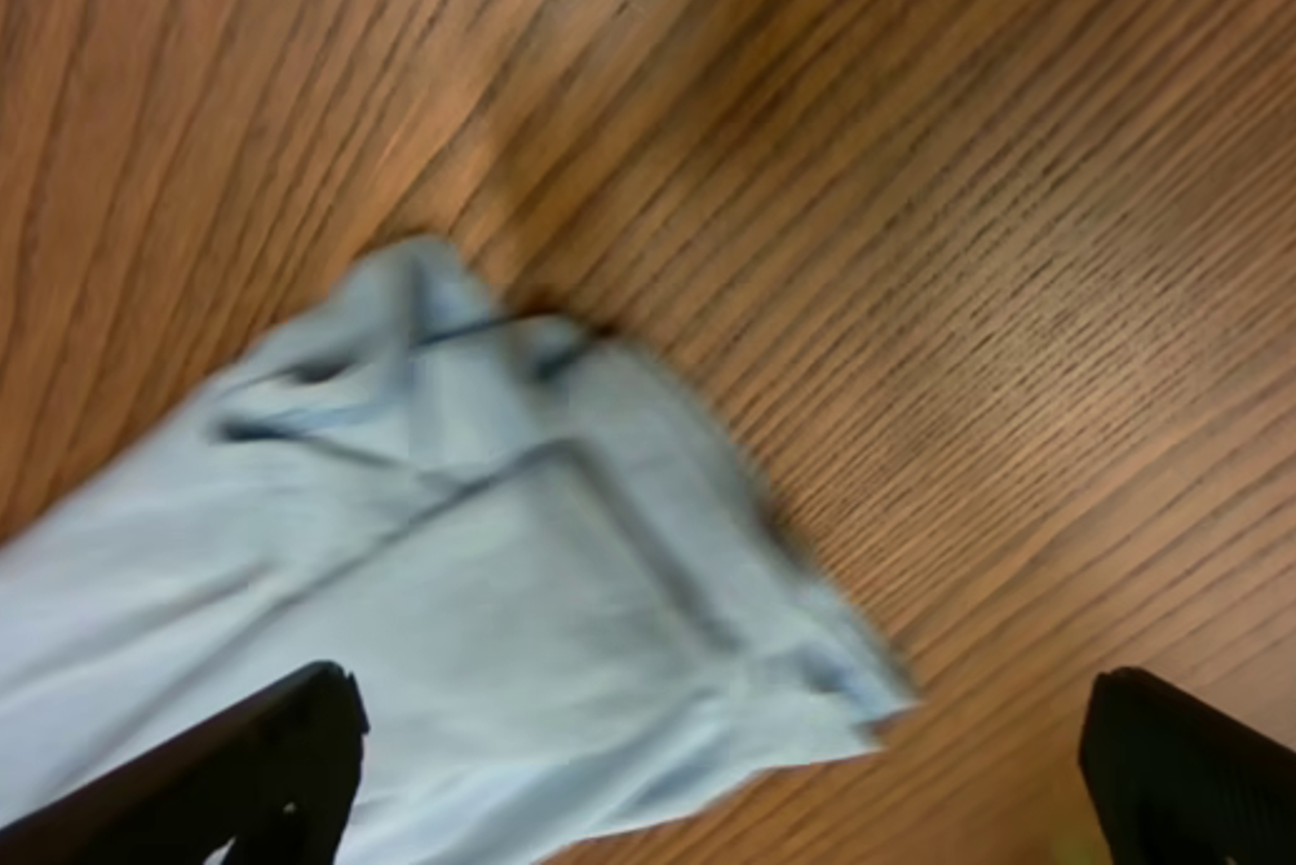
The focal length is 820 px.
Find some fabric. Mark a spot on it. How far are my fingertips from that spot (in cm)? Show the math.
Where the fingertips would meet: pixel (720, 709), depth ≈ 9.5 cm
Fabric: pixel (442, 500), depth ≈ 19.7 cm
Forward = object depth − fingertip depth = 19.7 − 9.5 = 10.2 cm
Right of the fingertips ≈ -6.8 cm
Down from the fingertips ≈ -1.3 cm
Straight-line distance = √(forward² + right² + down²) = √(10.2² + (-6.8)² + (-1.3)²) = 12.3 cm
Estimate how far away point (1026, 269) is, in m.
0.163
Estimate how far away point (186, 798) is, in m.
0.065
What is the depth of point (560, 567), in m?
0.209
